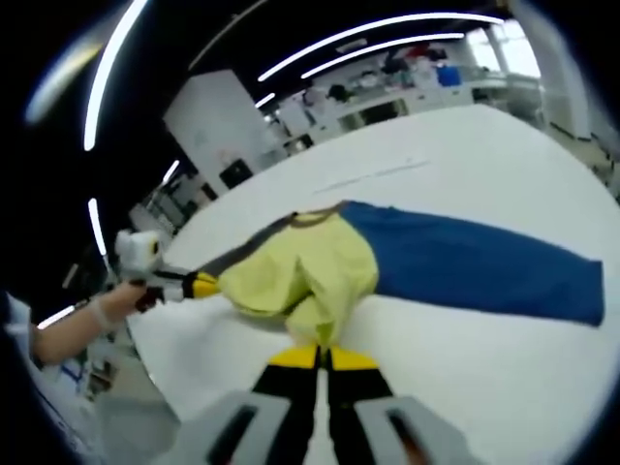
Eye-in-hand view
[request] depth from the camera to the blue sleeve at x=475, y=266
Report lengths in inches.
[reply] 7 inches.
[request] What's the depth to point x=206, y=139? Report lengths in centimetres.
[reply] 231 centimetres.
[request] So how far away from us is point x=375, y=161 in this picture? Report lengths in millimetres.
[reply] 480 millimetres.
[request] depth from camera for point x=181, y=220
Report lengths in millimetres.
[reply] 4795 millimetres.
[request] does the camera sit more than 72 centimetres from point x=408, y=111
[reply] Yes.
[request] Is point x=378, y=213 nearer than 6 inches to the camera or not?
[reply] No.
